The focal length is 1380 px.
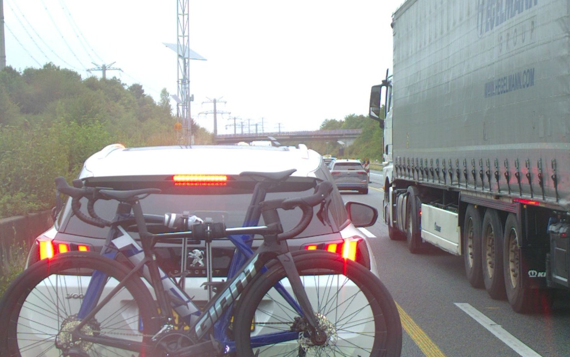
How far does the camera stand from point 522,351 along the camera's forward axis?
1083 cm

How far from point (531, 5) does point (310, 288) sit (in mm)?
7193

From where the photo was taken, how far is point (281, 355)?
574cm

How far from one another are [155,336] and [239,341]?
46 cm

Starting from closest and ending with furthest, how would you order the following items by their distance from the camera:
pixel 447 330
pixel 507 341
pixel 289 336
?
pixel 289 336
pixel 507 341
pixel 447 330

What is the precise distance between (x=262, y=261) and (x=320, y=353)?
0.45 metres

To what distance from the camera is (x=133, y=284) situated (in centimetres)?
560

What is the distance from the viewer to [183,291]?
19.8 ft

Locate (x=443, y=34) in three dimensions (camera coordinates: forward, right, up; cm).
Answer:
(1912, 218, 196)

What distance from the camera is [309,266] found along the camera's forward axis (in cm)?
583

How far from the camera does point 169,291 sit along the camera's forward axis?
5.70 meters

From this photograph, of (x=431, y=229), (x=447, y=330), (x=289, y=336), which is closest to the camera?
(x=289, y=336)

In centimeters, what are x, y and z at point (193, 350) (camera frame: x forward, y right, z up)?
(555, -37, -69)

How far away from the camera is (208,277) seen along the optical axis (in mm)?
6099

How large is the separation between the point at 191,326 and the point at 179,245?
0.40 meters

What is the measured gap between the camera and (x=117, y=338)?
615cm

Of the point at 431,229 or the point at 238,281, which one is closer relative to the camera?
the point at 238,281

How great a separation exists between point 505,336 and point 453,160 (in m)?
6.15

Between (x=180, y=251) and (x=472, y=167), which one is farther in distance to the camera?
(x=472, y=167)

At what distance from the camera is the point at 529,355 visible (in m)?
10.7

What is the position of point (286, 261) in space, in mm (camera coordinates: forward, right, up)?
(5541, 6, -329)

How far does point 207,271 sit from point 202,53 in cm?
5921

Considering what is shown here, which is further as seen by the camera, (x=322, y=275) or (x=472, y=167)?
(x=472, y=167)
